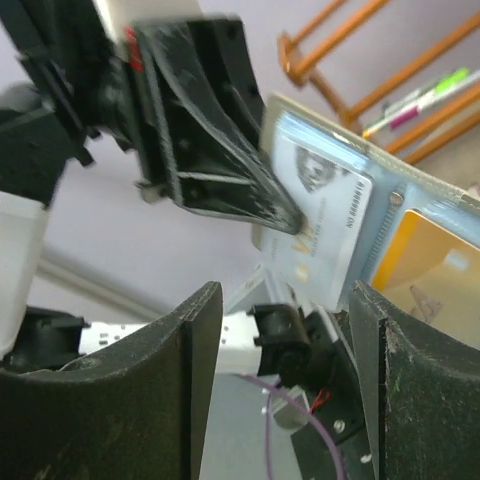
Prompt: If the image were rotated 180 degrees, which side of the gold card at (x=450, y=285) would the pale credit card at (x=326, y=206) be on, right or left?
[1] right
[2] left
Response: 1

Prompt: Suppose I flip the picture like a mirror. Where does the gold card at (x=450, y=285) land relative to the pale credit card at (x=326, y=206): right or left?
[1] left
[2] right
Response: 1

